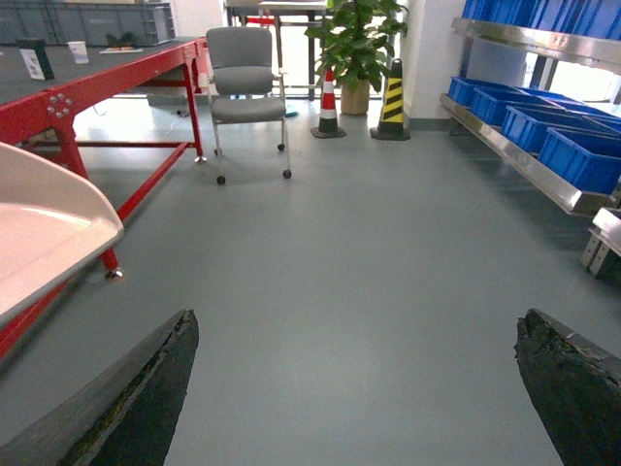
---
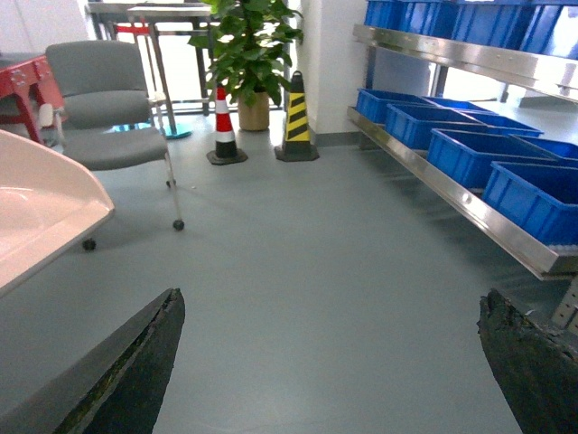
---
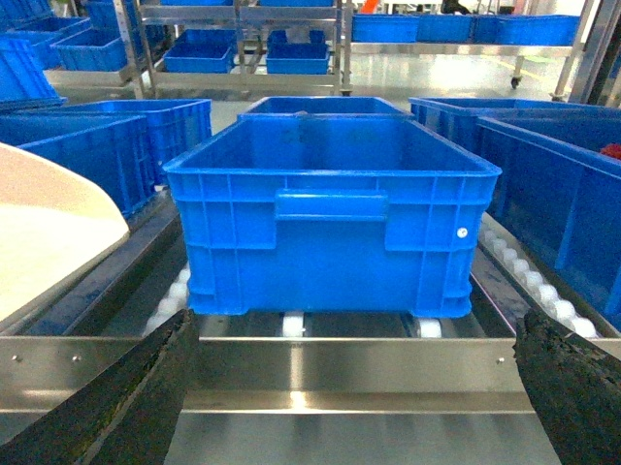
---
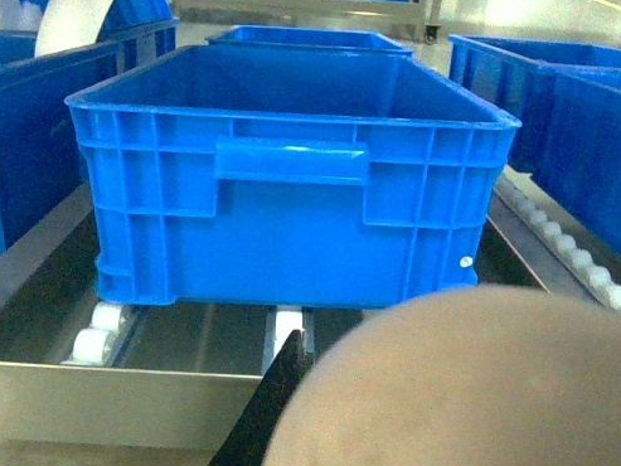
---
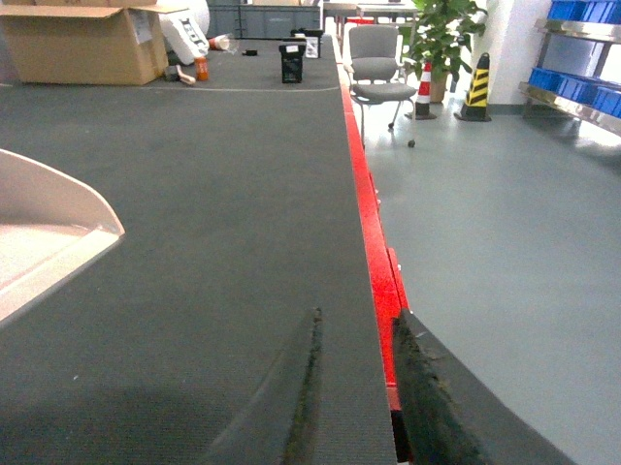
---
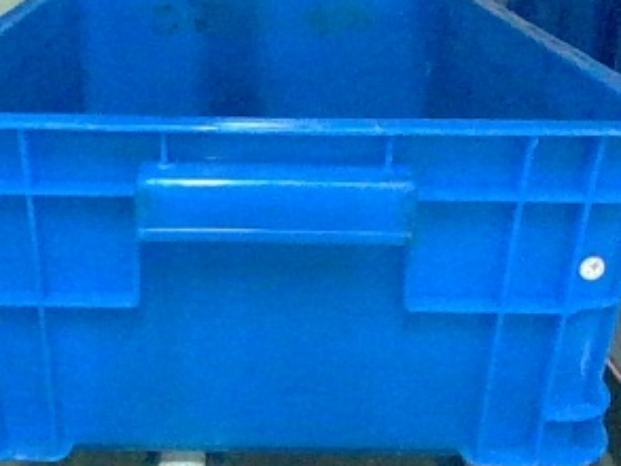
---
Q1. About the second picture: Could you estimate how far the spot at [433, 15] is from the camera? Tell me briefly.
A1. Maybe 173 cm.

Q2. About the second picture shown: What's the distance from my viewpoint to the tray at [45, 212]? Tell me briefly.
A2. That's 28 cm.

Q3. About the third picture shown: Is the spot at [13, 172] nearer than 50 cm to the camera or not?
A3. yes

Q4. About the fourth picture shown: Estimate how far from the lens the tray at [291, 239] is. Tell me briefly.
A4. Estimated at 38 cm.

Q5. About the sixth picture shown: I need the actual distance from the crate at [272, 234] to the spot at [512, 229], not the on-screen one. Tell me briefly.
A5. Around 10 cm, point to point.

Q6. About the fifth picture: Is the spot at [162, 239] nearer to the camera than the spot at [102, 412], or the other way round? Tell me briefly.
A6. The spot at [102, 412] is nearer the lens.

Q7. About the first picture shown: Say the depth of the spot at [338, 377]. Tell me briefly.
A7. Around 133 cm.

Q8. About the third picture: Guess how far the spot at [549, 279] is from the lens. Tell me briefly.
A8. It's roughly 54 cm from the lens.

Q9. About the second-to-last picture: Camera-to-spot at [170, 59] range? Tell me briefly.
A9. Approximately 185 cm.

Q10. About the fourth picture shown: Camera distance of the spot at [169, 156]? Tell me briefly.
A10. That's 34 cm.

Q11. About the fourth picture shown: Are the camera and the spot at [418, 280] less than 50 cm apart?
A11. yes

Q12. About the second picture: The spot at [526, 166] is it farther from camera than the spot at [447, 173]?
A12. no

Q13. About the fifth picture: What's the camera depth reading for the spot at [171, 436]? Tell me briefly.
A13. 31 cm from the camera.

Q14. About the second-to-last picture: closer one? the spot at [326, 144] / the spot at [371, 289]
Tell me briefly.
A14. Going with the spot at [371, 289].

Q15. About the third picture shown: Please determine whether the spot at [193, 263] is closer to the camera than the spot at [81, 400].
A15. no

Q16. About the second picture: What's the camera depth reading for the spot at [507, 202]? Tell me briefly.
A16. Around 141 cm.

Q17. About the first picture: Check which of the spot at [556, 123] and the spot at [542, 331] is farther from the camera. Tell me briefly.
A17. Farther: the spot at [556, 123]

